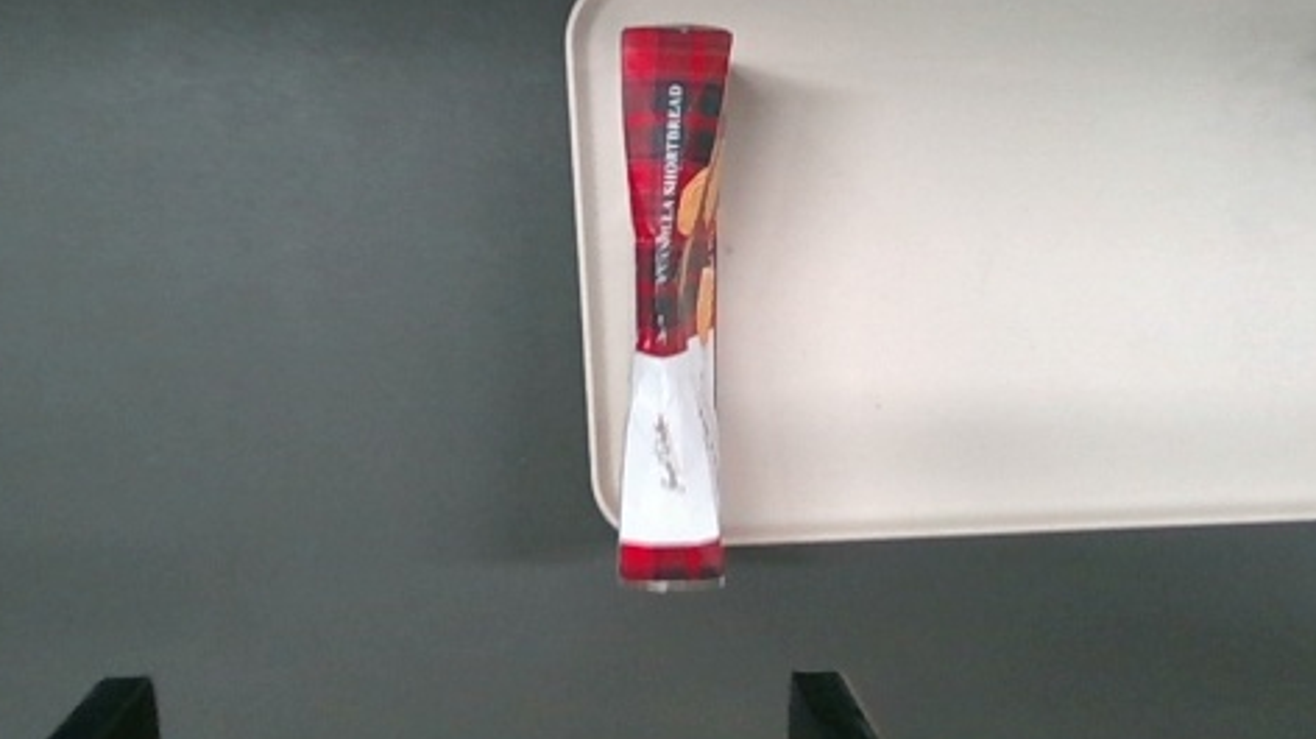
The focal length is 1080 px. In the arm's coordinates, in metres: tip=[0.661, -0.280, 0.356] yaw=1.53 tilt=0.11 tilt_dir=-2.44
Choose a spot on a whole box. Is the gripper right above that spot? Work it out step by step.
Whole box: at (673, 310)
Going straight down, the gripper lands at: (571, 388)
Gap right in the image ≈ 0.041 m
Gap up in the image ≈ 0.042 m
Image right, in the arm's axes = (cos(yaw), sin(yaw)) = (cos(1.53), sin(1.53)) = (0.041, 0.999)
Image up, in the arm's axes = (-sin(yaw), cos(yaw)) = (-0.999, 0.041)
Move = gap right × image right + gap up × image up = 0.041 × (0.041, 0.999) + 0.042 × (-0.999, 0.041) = (-0.040, 0.043) m
New position = tip + move = (0.661, -0.280) + (-0.040, 0.043) = (0.621, -0.237) m
Distance to move = √((-0.040)² + 0.043²) = 0.059 m
Lined up (within 0.02 m)? 0.059 ≥ 0.02, so no
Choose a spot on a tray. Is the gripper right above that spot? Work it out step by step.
Tray: at (1041, 269)
Going straight down, the gripper lands at: (571, 388)
Gap right in the image ≈ 0.210 m
Gap up in the image ≈ 0.055 m
Image right, in the arm's axes = (cos(yaw), sin(yaw)) = (cos(1.53), sin(1.53)) = (0.041, 0.999)
Image up, in the arm's axes = (-sin(yaw), cos(yaw)) = (-0.999, 0.041)
Move = gap right × image right + gap up × image up = 0.210 × (0.041, 0.999) + 0.055 × (-0.999, 0.041) = (-0.046, 0.212) m
New position = tip + move = (0.661, -0.280) + (-0.046, 0.212) = (0.615, -0.068) m
Distance to move = √((-0.046)² + 0.212²) = 0.217 m
Lined up (within 0.02 m)? 0.217 ≥ 0.02, so no
